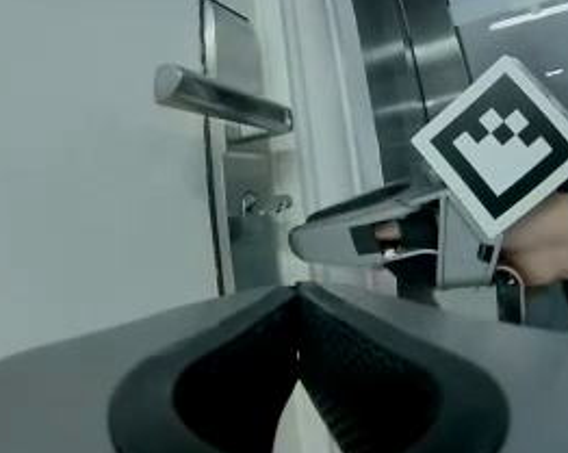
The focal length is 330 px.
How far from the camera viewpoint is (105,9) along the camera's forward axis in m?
0.173

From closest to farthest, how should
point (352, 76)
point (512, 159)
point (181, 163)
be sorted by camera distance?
point (512, 159)
point (181, 163)
point (352, 76)

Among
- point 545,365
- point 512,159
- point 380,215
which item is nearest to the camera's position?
point 545,365

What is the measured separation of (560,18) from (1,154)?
848 millimetres

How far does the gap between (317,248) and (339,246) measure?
19mm

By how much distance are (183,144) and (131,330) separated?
0.585 ft

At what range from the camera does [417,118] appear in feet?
2.068

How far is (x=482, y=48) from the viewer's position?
1.785 feet

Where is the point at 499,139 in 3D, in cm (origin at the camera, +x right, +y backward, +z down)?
(10.2, -13.3, -3.5)

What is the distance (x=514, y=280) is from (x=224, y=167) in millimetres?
219

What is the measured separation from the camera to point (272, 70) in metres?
0.315

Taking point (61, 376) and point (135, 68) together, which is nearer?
point (61, 376)

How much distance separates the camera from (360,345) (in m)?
0.090

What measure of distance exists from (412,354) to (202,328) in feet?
0.176

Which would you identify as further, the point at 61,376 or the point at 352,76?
the point at 352,76

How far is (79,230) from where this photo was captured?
176 mm

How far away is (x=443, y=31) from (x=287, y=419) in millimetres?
734

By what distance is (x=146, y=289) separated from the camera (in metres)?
0.214

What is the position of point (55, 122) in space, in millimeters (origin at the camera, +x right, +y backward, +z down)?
(-131, -159, -52)

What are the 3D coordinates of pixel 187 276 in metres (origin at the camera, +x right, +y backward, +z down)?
(-0.070, -0.242, 0.038)

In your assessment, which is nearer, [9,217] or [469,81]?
[9,217]

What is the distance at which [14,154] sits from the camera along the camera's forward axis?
5.59 inches

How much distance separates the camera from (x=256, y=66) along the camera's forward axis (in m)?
0.306
